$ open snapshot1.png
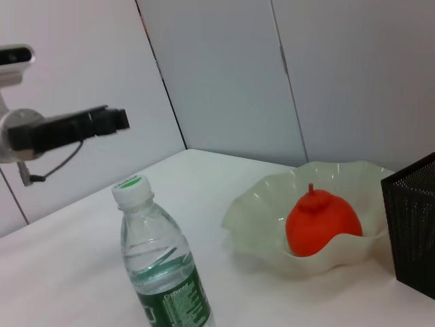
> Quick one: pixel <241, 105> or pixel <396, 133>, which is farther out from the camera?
pixel <241, 105>
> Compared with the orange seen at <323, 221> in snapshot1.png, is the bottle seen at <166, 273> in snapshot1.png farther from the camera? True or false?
false
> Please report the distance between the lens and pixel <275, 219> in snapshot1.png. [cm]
56.1 cm
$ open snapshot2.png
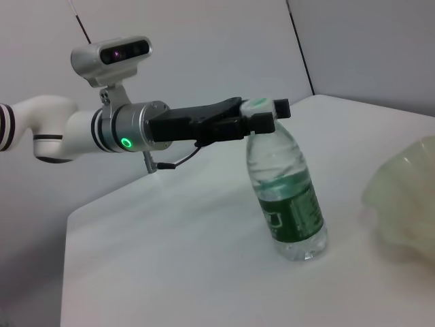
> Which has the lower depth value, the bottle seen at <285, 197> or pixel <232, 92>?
the bottle seen at <285, 197>
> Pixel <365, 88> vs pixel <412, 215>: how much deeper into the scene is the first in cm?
35.7 cm
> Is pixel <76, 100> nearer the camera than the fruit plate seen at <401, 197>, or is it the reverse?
the fruit plate seen at <401, 197>
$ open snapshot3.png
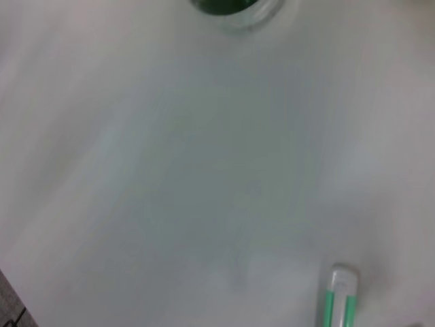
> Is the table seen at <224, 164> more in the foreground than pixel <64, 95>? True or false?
true
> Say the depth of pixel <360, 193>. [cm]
22.7 cm
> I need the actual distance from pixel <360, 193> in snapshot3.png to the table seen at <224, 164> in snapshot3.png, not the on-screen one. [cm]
8.1 cm
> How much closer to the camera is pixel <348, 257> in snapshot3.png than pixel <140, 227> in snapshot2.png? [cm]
43.5 cm
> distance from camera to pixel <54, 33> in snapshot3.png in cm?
31.4 cm
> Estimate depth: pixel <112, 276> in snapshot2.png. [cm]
56.0 cm
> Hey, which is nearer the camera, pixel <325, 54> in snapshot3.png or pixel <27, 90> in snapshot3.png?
pixel <325, 54> in snapshot3.png
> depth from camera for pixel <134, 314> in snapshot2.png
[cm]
47.3 cm
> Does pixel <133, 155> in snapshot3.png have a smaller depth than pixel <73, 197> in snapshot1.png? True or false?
true
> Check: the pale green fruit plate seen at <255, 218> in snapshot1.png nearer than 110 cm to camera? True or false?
true
